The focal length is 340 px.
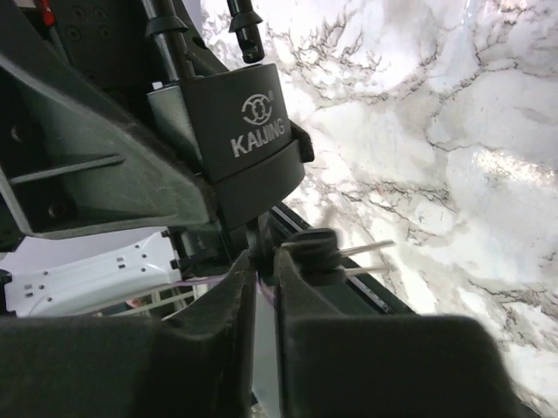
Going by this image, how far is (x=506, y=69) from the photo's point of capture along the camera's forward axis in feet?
0.65

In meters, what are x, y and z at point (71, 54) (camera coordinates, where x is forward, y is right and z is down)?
(0.143, -0.089, -0.066)

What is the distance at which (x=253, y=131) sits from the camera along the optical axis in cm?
11.4

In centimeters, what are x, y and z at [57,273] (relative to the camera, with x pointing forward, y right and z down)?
(41.8, -27.7, 7.7)

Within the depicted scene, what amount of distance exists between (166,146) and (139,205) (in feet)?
0.08

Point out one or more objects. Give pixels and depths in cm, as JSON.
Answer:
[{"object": "key", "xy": [254, 236], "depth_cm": 13.5}, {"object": "spare keys", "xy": [318, 249], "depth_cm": 15.5}]

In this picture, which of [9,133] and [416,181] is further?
[416,181]

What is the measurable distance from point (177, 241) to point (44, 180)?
1.150 ft

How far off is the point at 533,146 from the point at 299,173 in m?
0.15

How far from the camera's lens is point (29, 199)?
0.406 feet

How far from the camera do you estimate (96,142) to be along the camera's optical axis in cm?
11.3

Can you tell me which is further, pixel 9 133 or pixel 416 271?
pixel 416 271

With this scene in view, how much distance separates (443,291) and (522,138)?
131 mm

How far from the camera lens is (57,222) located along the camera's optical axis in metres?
0.13

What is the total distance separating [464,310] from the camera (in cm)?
26.0

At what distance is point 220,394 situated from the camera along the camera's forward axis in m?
0.07

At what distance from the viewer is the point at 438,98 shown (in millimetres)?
241

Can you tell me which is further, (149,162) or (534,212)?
(534,212)
